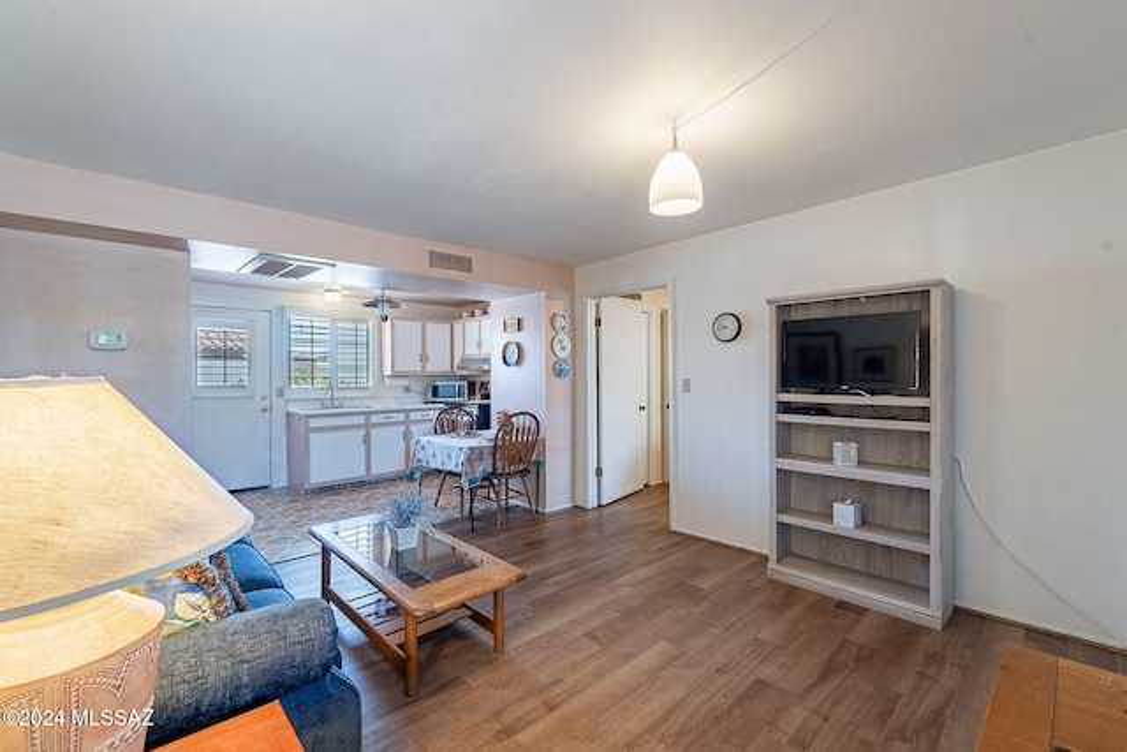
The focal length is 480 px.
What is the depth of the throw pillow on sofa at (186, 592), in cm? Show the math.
Edges: (126, 592), (226, 553)
Actual size ≈ 32.7 cm
Apparent size = √((226 - 126)² + (592 - 553)²) = 107 px
Distance from the camera = focal length × actual size / apparent size = 480 × 32.7 / 107 = 146.7 cm
